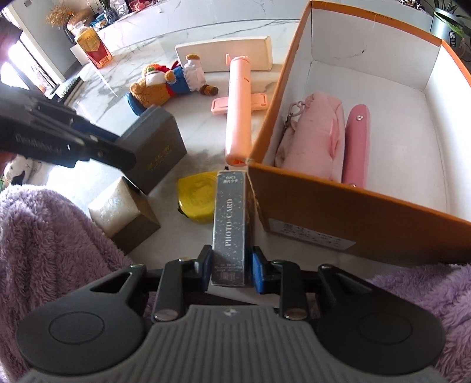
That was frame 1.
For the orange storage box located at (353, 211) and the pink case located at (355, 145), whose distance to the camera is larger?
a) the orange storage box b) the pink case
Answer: b) the pink case
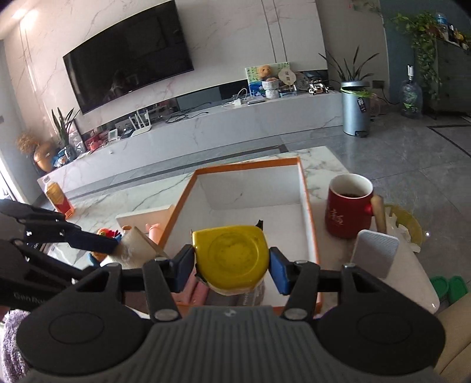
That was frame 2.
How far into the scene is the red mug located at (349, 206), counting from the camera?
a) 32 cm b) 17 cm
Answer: a) 32 cm
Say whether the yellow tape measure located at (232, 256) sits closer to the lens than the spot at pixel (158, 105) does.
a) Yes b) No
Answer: a) Yes
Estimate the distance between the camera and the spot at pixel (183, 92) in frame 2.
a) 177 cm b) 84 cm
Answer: a) 177 cm
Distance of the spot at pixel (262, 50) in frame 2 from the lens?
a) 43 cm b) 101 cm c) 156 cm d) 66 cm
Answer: c) 156 cm
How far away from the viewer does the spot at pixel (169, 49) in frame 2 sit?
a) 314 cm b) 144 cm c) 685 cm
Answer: b) 144 cm
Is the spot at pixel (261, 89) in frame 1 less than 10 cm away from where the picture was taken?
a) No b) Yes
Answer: a) No
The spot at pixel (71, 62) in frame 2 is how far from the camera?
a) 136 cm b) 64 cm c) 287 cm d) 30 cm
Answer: a) 136 cm
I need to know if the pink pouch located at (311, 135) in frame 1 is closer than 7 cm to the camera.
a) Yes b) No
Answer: b) No
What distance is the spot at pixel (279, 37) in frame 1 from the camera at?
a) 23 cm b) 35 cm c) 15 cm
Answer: b) 35 cm
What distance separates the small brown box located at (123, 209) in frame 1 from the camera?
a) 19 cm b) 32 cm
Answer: a) 19 cm
